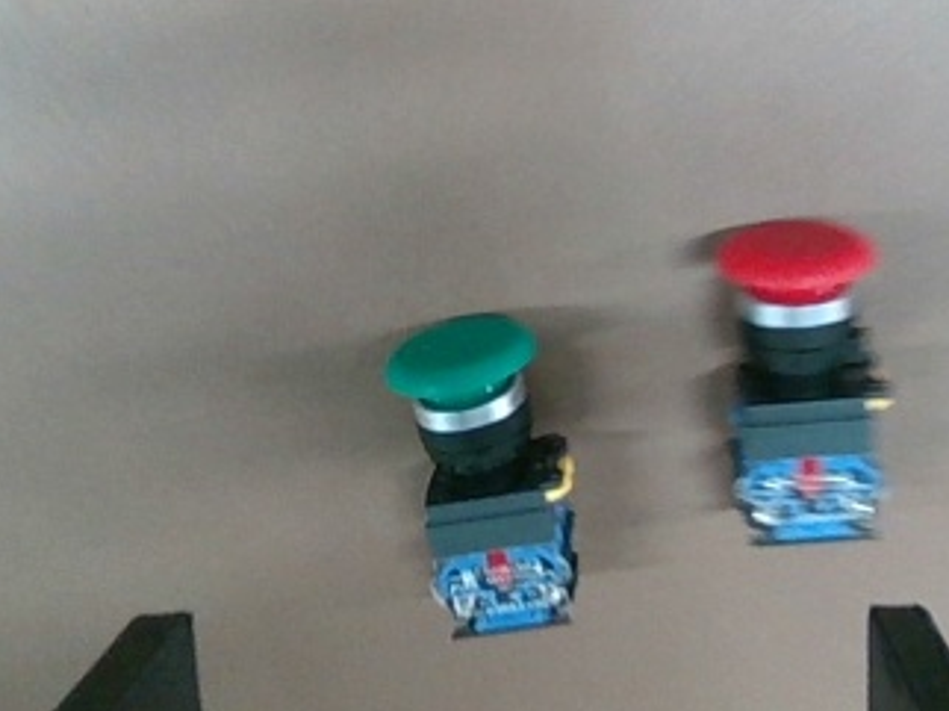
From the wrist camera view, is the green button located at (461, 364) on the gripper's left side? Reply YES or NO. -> YES
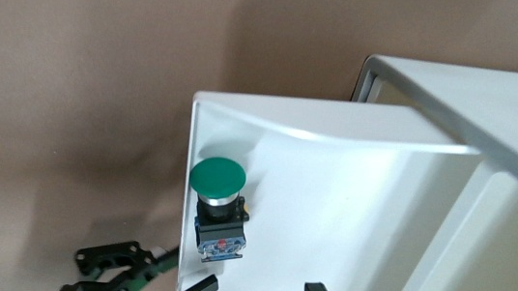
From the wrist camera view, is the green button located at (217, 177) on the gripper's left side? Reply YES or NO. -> NO
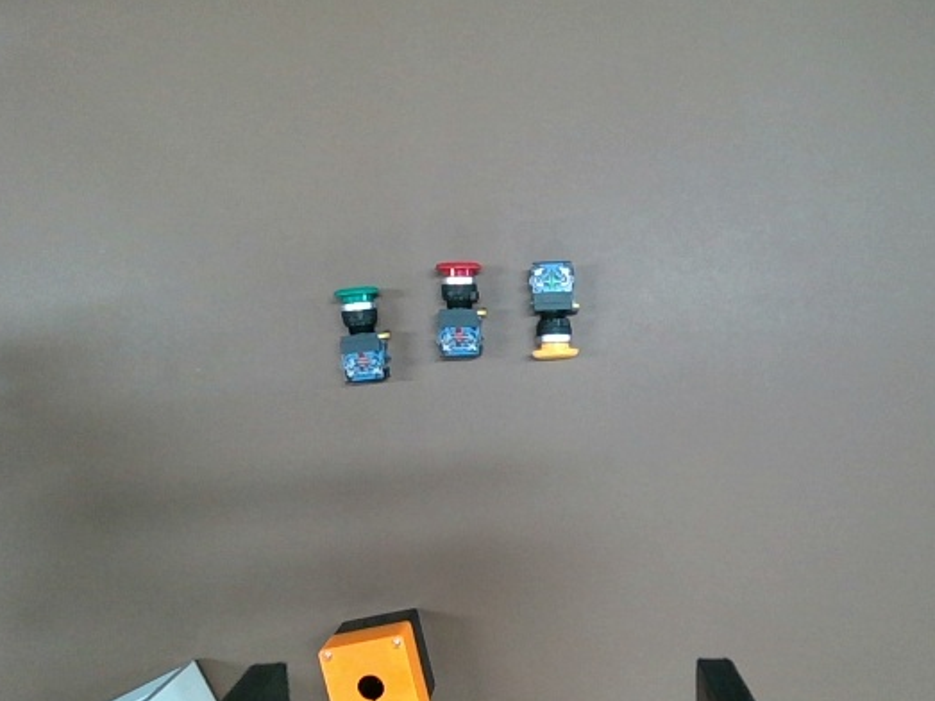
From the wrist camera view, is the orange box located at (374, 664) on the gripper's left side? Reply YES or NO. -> YES
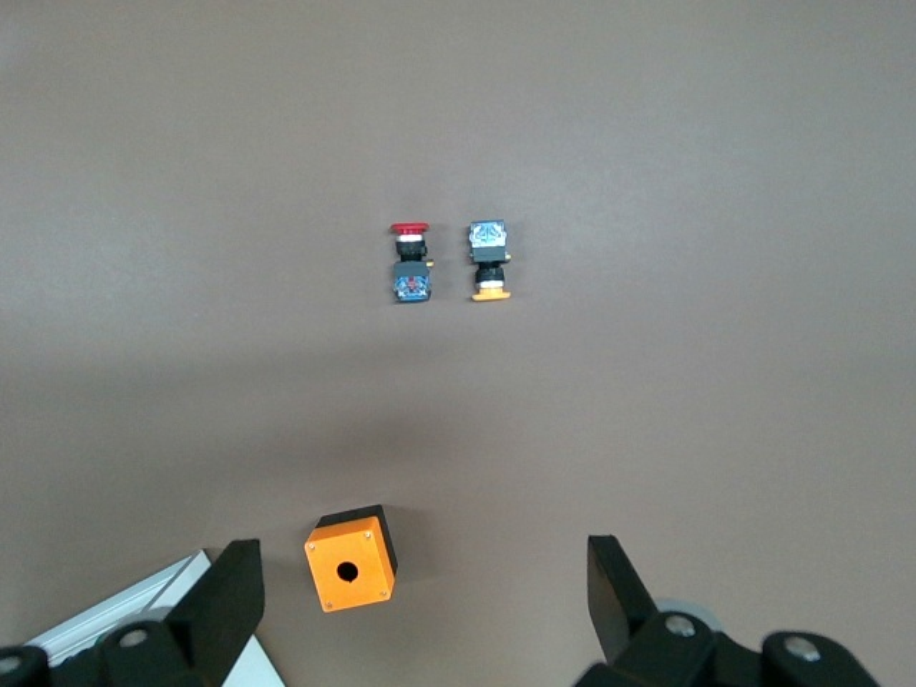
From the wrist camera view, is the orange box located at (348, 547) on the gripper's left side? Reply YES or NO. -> YES
